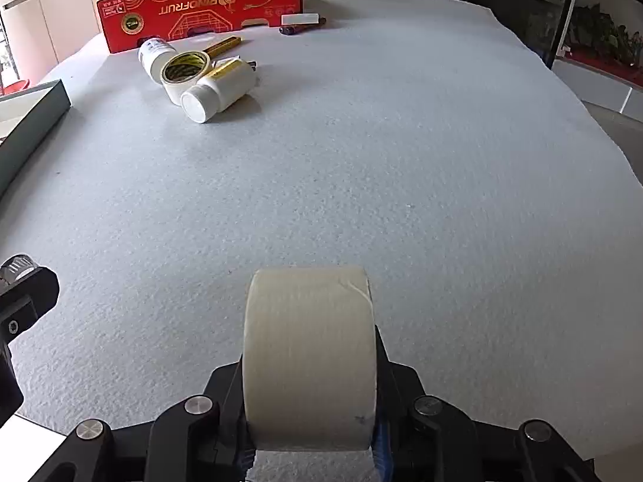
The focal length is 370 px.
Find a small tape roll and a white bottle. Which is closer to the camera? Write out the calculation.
Small tape roll: pixel (309, 355), depth: about 7.5 cm
White bottle: pixel (233, 77), depth: about 27.7 cm
Comparison: 7.5 < 27.7
Closer to the camera: small tape roll
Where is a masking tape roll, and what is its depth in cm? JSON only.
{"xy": [184, 69], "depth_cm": 30.7}
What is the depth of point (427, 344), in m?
0.167
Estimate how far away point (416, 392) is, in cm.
8.4
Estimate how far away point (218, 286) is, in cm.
18.8
